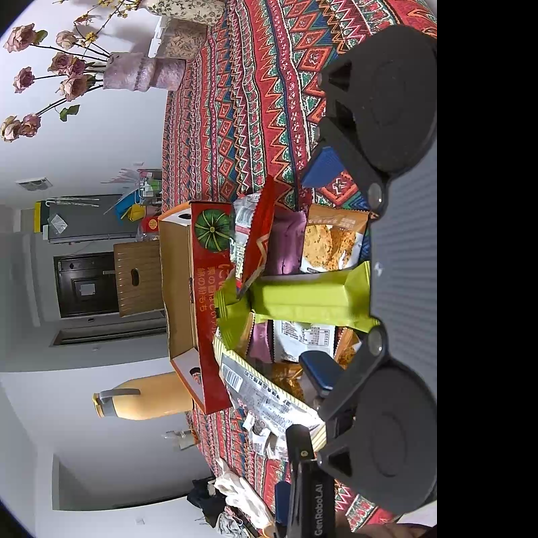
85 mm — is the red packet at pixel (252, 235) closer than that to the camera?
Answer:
No.
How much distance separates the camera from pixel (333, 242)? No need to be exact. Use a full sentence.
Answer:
From the look of it, pixel (333, 242) is 188 mm from the camera.
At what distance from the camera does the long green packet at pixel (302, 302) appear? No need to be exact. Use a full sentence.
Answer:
From the look of it, the long green packet at pixel (302, 302) is 200 mm from the camera.
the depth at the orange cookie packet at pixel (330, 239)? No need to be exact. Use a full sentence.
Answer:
From the look of it, the orange cookie packet at pixel (330, 239) is 190 mm from the camera.
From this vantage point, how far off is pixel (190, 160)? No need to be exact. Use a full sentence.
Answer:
Relative to the camera, pixel (190, 160) sits at a depth of 518 mm.
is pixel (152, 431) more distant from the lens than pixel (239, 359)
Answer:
Yes.
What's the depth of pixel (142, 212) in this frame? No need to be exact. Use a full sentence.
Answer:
The z-distance from the camera to pixel (142, 212) is 2505 mm.
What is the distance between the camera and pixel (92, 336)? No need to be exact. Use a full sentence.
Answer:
In this image, the depth of pixel (92, 336) is roughly 3360 mm.
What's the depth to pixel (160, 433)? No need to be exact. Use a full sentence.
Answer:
Measured from the camera, pixel (160, 433) is 2731 mm away.
